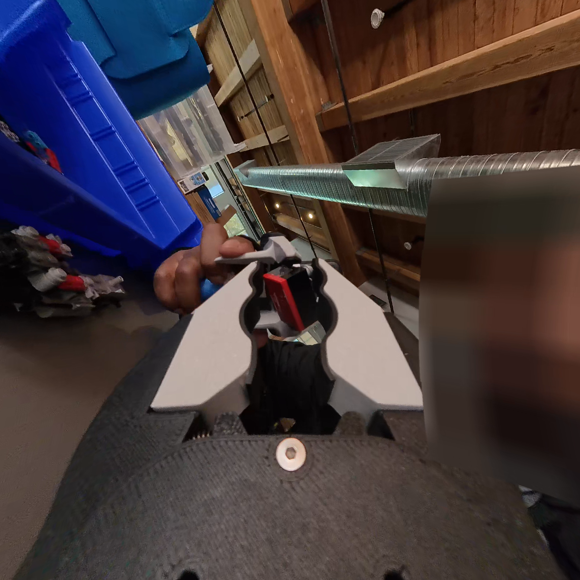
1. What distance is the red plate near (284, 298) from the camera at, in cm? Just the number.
13.5
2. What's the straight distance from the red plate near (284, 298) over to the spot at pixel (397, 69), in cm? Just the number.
348.1
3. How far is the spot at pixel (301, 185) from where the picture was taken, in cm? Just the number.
371.7
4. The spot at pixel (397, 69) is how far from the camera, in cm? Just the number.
251.5
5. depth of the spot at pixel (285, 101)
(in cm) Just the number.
338.1
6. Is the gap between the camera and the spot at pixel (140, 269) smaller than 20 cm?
no
